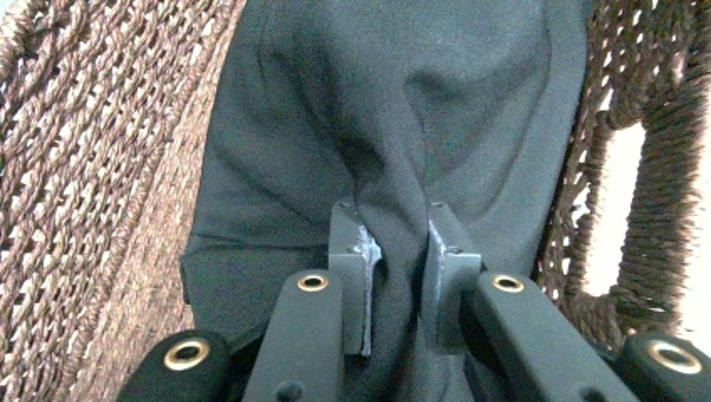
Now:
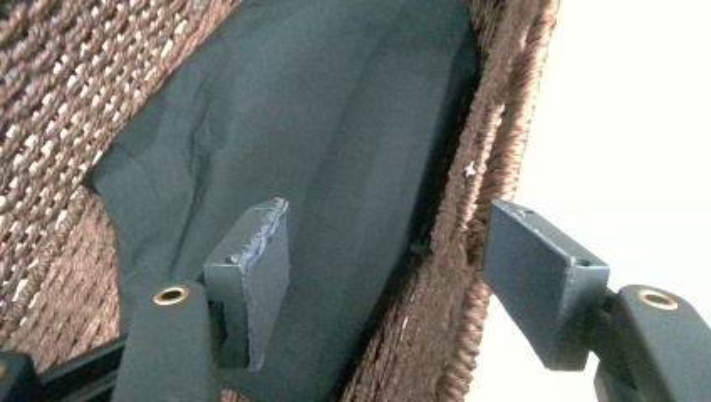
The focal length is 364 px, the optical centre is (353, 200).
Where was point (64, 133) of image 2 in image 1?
[101, 171]
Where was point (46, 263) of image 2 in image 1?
[95, 311]
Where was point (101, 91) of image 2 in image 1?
[134, 116]
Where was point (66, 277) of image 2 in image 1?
[119, 324]
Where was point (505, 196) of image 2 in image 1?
[687, 280]
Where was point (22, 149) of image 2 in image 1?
[63, 200]
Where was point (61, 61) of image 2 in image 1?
[93, 92]
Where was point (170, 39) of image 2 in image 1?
[197, 43]
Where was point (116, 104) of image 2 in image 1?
[150, 128]
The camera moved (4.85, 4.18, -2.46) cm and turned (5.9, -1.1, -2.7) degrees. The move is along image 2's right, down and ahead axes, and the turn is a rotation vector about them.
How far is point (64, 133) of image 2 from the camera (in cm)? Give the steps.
Match in image 1: (101, 171)
Lens distortion: small
Without the rotation = (101, 171) rotated by (-5.9, 1.1, 2.7) degrees = (113, 197)
Parallax in y = 197 − 133 = 64 px
Pixels from centre = 197 − 200 = -3 px
Depth = (focal length × move down − pixels from centre × move ahead) / parallax = (364 × 4.18 − (-3) × (-2.46)) / 64 = (1521.52 − 7.38) / 64 = 1514.14 / 64 = 23.7 cm
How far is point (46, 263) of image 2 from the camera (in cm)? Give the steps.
Match in image 1: (95, 311)
Lens distortion: small
Without the rotation = (95, 311) rotated by (-5.9, 1.1, 2.7) degrees = (90, 339)
Parallax in y = 339 − 263 = 76 px
Pixels from centre = 339 − 200 = 139 px
Depth = (focal length × move down − pixels from centre × move ahead) / parallax = (364 × 4.18 − 139 × (-2.46)) / 76 = (1521.52 − (-341.94)) / 76 = 1863.46 / 76 = 24.5 cm
